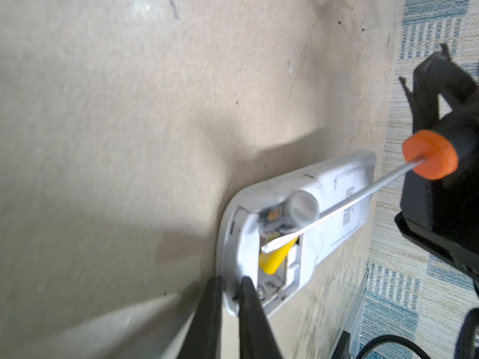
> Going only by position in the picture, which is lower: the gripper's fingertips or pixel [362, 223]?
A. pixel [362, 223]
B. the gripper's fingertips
B
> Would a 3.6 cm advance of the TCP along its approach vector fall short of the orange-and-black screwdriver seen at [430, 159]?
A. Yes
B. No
B
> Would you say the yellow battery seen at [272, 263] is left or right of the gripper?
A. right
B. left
A
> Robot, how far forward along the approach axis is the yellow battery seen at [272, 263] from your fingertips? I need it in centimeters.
0.9 cm
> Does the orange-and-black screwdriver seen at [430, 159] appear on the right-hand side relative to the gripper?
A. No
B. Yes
B
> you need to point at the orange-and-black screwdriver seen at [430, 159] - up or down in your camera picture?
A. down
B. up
B
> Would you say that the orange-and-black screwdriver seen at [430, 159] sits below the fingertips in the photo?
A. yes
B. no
B
